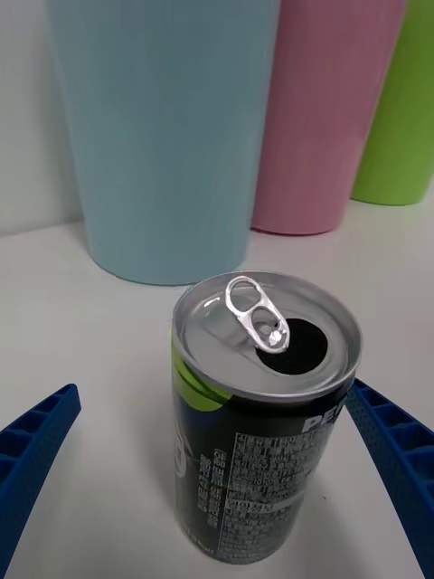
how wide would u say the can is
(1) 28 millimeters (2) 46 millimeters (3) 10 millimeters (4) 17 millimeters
2
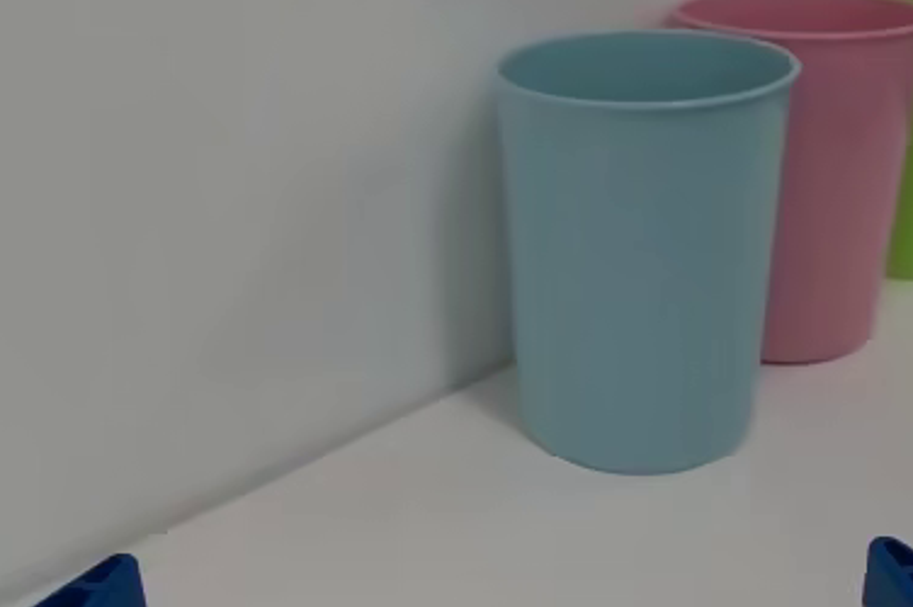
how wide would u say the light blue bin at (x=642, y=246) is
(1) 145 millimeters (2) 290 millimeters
1
